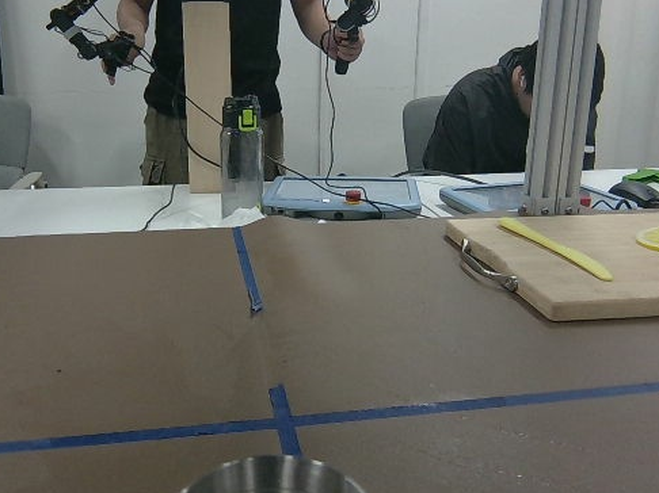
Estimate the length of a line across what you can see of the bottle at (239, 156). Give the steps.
Actual size ≈ 6.4 cm
Opposite edges: (221, 156), (262, 156)
Apparent size = 262 - 221 = 41 px
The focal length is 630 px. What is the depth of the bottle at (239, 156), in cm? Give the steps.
Depth = focal length · actual size / apparent size = 630 · 6.4 / 41 = 98.3 cm
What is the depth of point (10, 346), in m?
0.47
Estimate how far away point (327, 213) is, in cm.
114.2
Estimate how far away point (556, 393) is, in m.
0.41
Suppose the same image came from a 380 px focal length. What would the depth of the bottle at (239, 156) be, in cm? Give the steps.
Depth = focal length · actual size / apparent size = 380 · 6.4 / 41 = 59.3 cm
